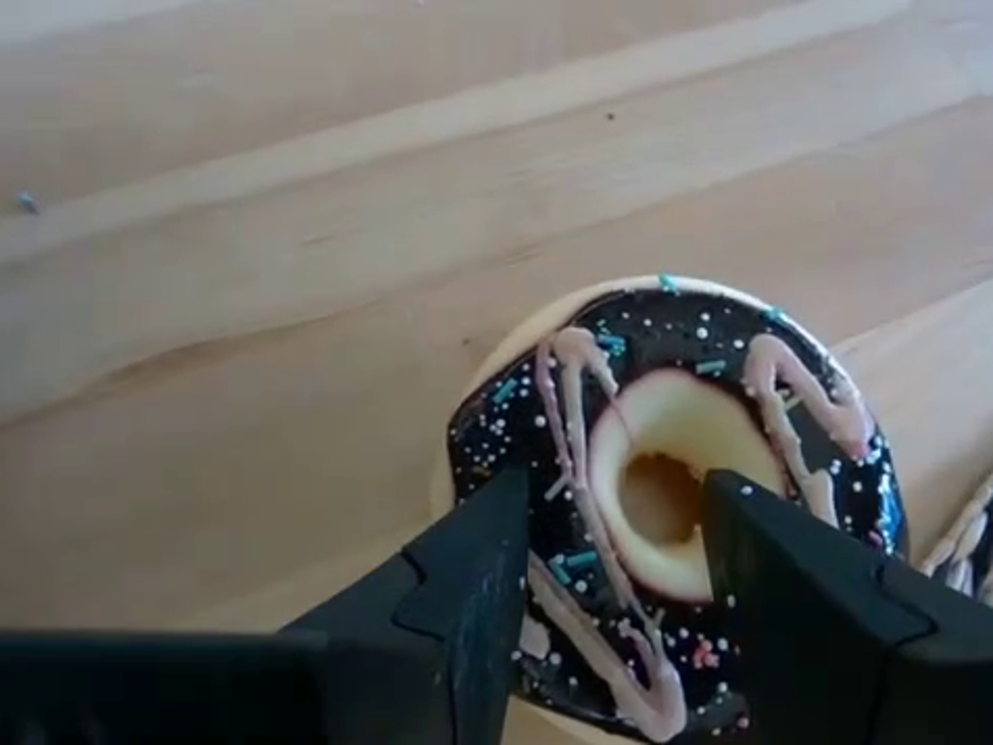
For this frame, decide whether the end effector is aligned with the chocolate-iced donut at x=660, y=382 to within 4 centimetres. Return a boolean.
True
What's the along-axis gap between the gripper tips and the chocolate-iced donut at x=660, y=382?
Estimated 12 millimetres.
